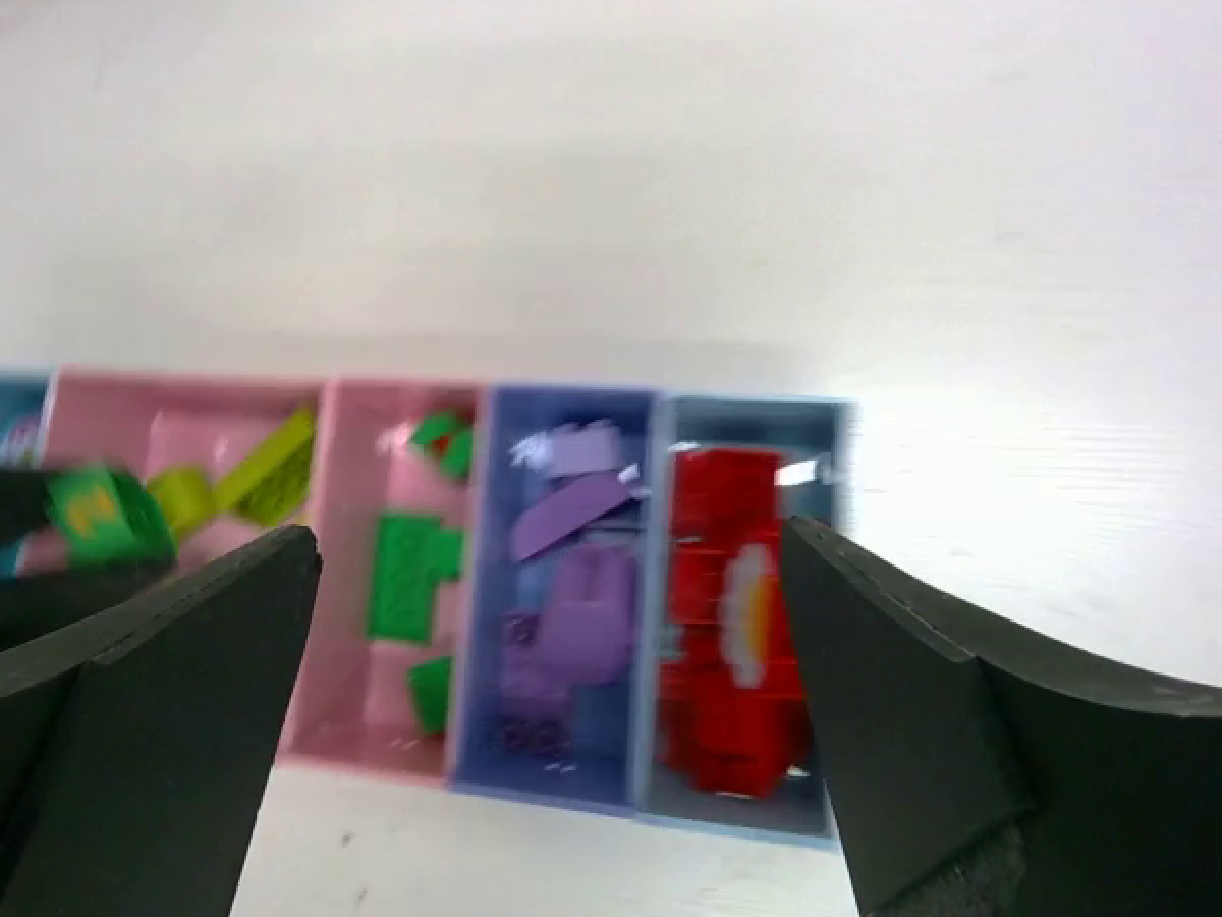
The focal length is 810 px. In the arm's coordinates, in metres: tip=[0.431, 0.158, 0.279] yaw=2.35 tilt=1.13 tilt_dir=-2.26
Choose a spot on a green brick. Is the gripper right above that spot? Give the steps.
Green brick: pixel (432, 677)
Going straight down, the gripper lands at: (654, 590)
Error right in the picture ≈ -0.112 m
Error up in the picture ≈ -0.036 m
Picture right, in the arm's axes = (cos(yaw), sin(yaw)) = (cos(2.35), sin(2.35)) = (-0.703, 0.711)
Picture up, in the arm's axes = (-sin(yaw), cos(yaw)) = (-0.711, -0.703)
Move = error right * picture right + error up * picture up = -0.112 * (-0.703, 0.711) + (-0.036) * (-0.711, -0.703) = (0.104, -0.054) m
New position = tip + move = (0.431, 0.158) + (0.104, -0.054) = (0.535, 0.104) m
Length of the move = sqrt(0.104^2 + (-0.054)^2) = 0.117 m
Lined up (within 0.02 m)? 0.117 >= 0.02, so no
